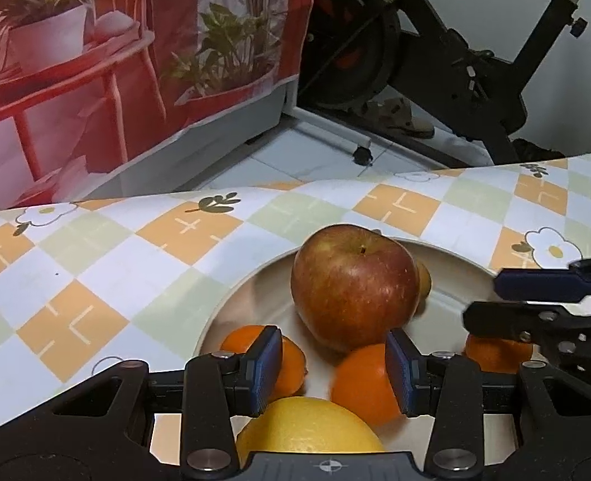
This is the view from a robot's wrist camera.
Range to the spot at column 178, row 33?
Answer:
About 73.6 cm
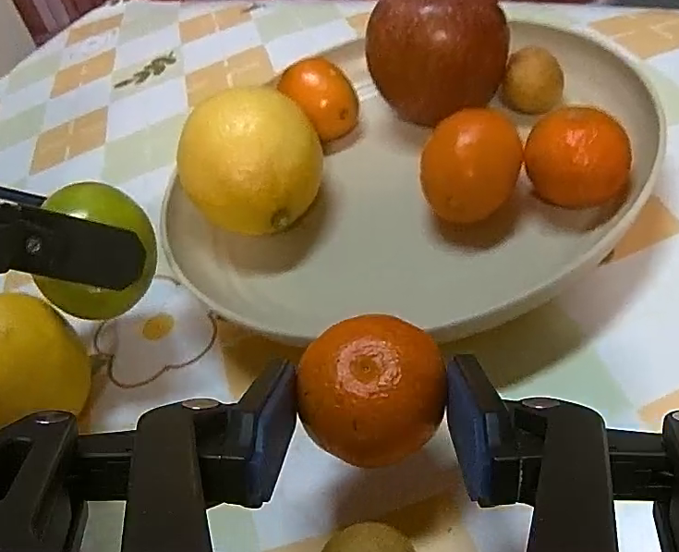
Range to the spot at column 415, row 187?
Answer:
About 26.9 cm
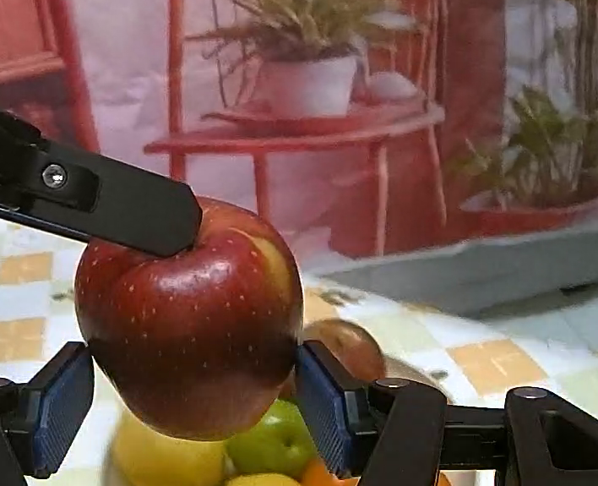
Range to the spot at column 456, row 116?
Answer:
About 96.5 cm
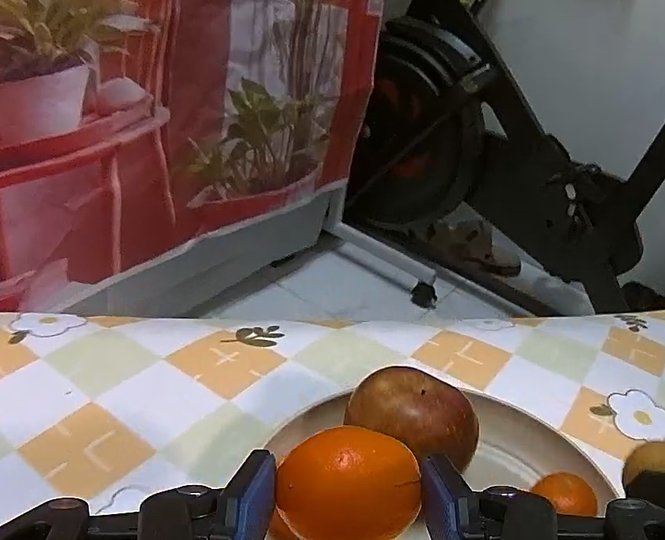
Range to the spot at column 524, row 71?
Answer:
About 133.8 cm
